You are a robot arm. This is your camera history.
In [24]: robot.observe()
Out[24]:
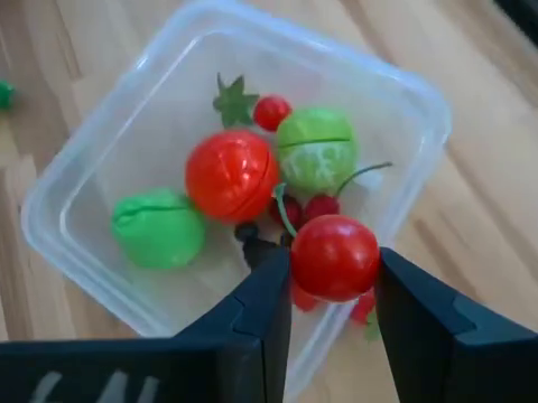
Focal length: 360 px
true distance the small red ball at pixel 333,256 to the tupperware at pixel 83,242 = 22.6 centimetres
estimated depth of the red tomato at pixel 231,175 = 21.1 centimetres
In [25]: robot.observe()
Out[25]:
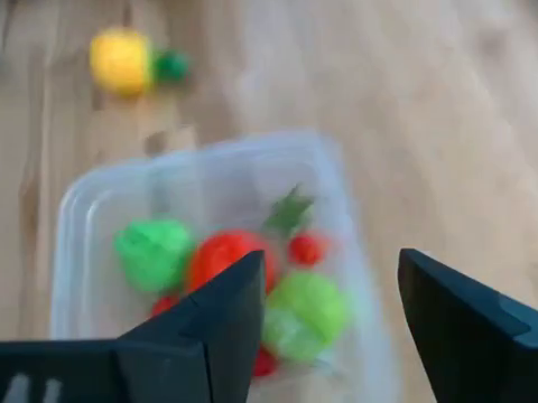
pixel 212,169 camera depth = 30.2 centimetres
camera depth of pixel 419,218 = 26.9 centimetres
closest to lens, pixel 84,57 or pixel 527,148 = pixel 527,148
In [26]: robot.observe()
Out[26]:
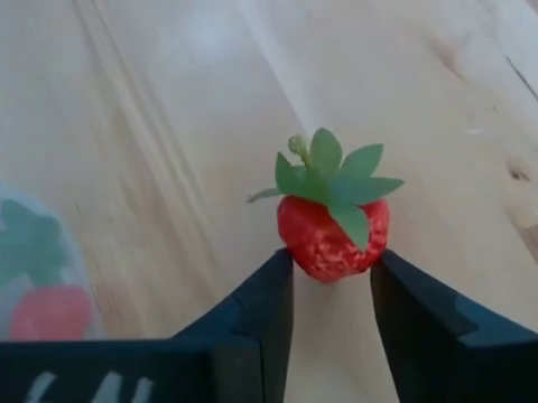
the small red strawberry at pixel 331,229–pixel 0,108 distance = 17.4 centimetres
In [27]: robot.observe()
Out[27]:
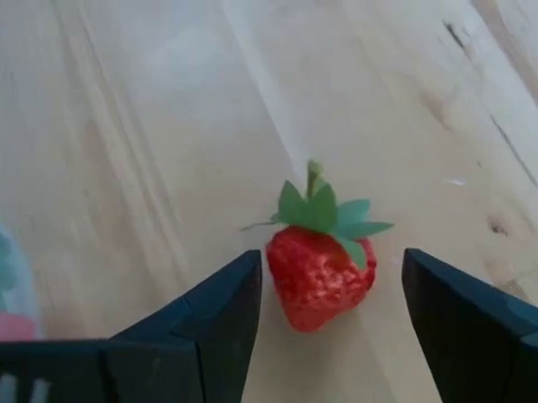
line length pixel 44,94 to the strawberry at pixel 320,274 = 13.7 centimetres
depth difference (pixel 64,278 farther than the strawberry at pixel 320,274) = 4.0 centimetres
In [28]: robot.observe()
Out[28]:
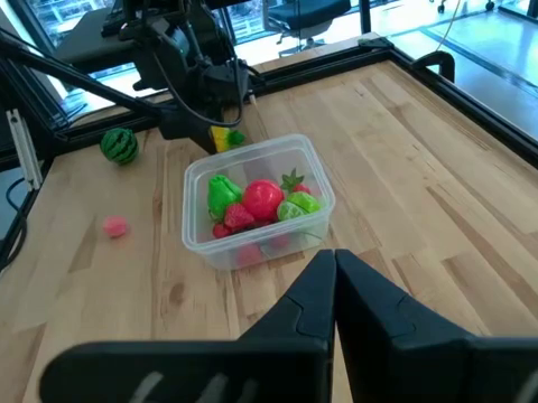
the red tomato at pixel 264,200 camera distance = 44.2 centimetres
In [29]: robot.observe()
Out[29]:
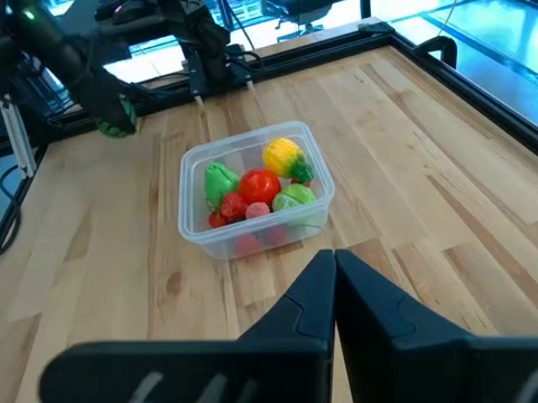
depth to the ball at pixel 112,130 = 62.8 centimetres
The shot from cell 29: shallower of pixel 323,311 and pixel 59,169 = pixel 323,311
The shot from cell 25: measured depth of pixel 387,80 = 32.2 centimetres
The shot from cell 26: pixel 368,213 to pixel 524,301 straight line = 5.9 centimetres
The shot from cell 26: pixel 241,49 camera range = 14.9 centimetres
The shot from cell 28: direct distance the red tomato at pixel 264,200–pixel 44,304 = 29.0 centimetres
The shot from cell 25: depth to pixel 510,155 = 28.1 centimetres
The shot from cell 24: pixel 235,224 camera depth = 24.0 centimetres
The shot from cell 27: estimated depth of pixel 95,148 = 14.8 centimetres
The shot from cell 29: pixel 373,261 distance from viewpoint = 37.5 centimetres
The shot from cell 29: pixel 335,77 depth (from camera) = 68.3 centimetres
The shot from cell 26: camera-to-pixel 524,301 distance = 10.6 centimetres
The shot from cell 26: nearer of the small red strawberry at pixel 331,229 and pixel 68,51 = the small red strawberry at pixel 331,229
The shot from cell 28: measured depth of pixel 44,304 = 45.5 centimetres
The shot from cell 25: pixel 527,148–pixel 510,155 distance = 1.7 centimetres
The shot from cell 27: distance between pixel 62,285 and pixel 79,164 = 4.6 centimetres
